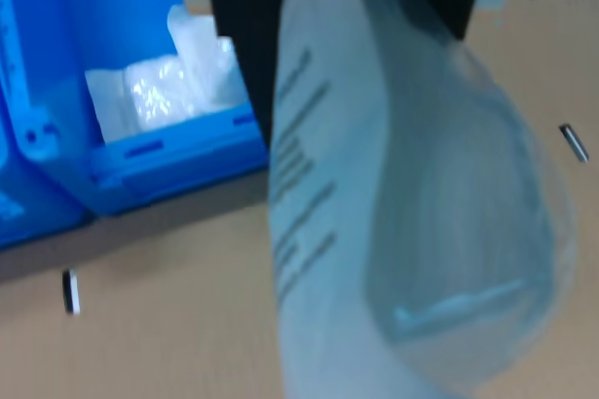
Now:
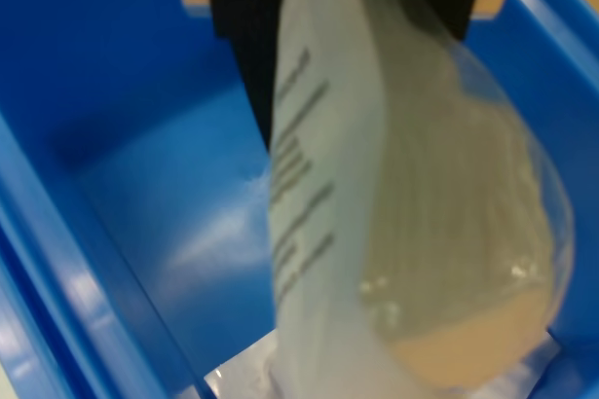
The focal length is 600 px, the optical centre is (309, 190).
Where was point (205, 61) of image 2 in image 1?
out of view
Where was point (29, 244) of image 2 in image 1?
out of view
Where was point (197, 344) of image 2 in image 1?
[92, 65]
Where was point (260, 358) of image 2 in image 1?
[121, 78]
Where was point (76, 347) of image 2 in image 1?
out of view
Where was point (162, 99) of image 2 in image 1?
out of view
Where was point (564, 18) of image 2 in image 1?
out of view
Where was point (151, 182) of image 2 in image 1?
out of view
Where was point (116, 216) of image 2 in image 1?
out of view
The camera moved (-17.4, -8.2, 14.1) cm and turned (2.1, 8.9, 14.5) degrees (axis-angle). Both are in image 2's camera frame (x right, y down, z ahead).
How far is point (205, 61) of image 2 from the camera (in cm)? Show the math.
In image 1: out of view, so can't triangulate
Estimated depth ≈ 26.9 cm
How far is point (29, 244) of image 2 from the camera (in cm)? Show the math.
In image 1: out of view, so can't triangulate
Estimated depth ≈ 13.0 cm
